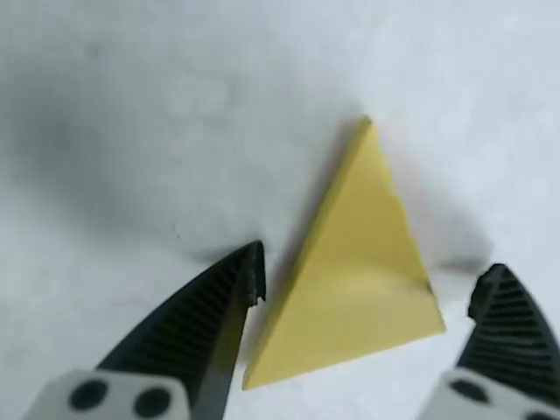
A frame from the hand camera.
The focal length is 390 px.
Which one's further back, the table at (131, 87) or the surface at (343, 362)?
surface at (343, 362)

Depth to the surface at (388, 39), please. Use cm.
10.0

How far from the camera would you say the surface at (190, 349) is? Use cm.
9.0

What is the distance between the surface at (190, 349) and the table at (131, 87), measured point to point? Use cm.
7.1

For the surface at (72, 232) and the surface at (91, 38), how much farther from the camera is the first? Use cm.
3.1

Where along the depth axis is the surface at (123, 61), counting from the camera? Use cm.
10.6

